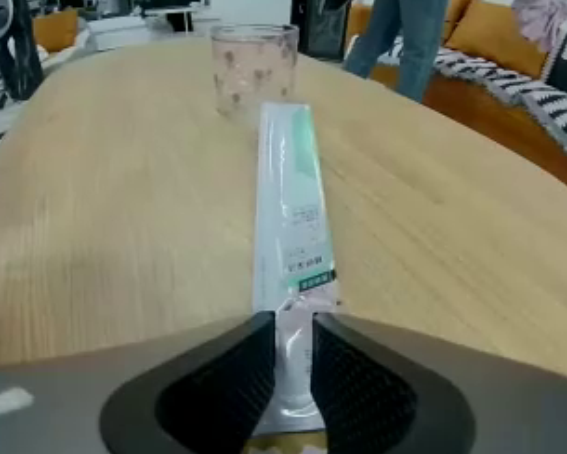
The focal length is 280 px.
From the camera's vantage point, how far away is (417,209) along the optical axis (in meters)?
0.174

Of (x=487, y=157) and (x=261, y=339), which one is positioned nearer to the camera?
(x=261, y=339)

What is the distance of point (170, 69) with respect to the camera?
397 mm

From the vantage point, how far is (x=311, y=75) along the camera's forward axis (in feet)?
1.234

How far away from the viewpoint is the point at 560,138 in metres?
0.622

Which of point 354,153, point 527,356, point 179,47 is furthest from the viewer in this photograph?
point 179,47

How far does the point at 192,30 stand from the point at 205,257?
10.241 feet

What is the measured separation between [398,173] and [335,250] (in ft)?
0.314

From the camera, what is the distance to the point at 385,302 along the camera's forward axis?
12.9cm

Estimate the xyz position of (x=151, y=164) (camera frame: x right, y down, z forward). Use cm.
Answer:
(-10.2, -4.5, 20.3)

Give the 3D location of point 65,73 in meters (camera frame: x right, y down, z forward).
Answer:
(-0.419, -0.270, 0.409)

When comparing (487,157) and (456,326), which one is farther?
(487,157)

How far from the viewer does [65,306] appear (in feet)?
0.392

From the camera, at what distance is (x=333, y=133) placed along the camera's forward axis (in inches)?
9.65

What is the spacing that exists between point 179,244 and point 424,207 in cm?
15.4

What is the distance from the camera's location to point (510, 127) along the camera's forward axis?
78.2cm

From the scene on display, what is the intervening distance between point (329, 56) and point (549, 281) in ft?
8.820

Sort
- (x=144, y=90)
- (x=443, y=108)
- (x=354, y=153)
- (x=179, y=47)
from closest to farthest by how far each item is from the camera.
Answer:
(x=354, y=153) → (x=144, y=90) → (x=179, y=47) → (x=443, y=108)

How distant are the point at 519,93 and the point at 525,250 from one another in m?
0.972

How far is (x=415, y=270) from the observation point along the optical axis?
14.1 centimetres

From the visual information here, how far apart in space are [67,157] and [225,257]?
0.184 metres

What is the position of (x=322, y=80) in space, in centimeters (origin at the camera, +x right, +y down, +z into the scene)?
(5.4, -20.4, 35.8)

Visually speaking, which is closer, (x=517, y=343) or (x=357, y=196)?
(x=517, y=343)
